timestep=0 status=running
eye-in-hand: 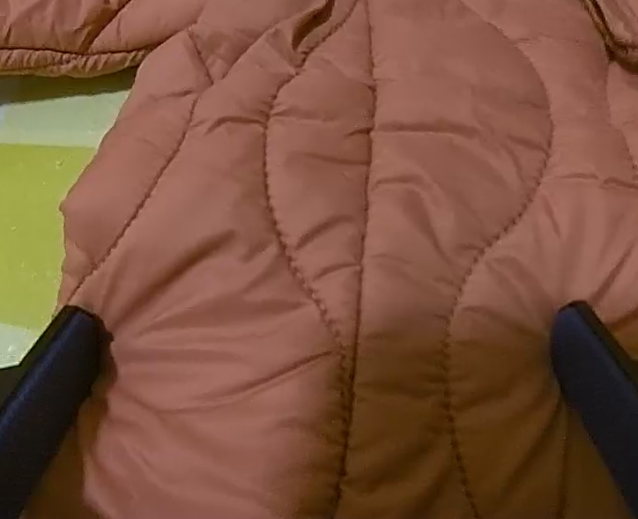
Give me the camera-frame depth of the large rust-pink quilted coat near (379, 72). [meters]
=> 0.13 m
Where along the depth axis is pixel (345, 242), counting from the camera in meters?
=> 0.11 m
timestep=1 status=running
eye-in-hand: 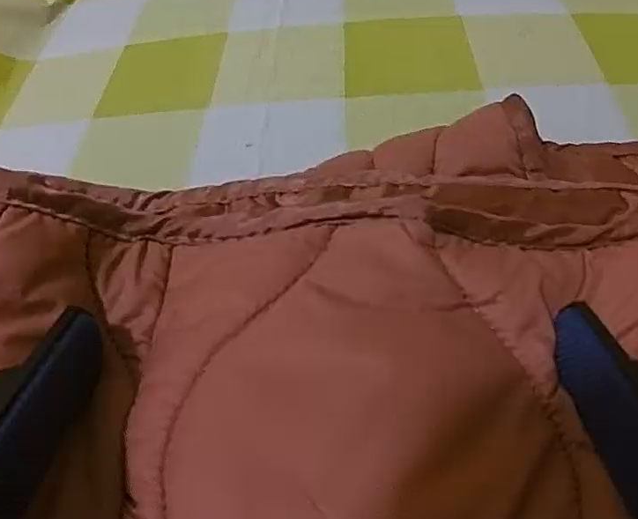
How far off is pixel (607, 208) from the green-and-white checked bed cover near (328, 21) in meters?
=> 0.17 m
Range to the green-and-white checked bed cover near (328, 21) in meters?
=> 0.25 m
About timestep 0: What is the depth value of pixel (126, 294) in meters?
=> 0.11 m
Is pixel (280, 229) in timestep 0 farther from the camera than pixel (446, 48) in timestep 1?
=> nope
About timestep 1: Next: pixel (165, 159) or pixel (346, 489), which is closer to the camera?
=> pixel (346, 489)
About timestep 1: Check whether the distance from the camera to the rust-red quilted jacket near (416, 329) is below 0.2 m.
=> yep
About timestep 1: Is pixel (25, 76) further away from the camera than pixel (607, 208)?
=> yep
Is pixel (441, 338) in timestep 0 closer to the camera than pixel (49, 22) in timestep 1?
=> yep
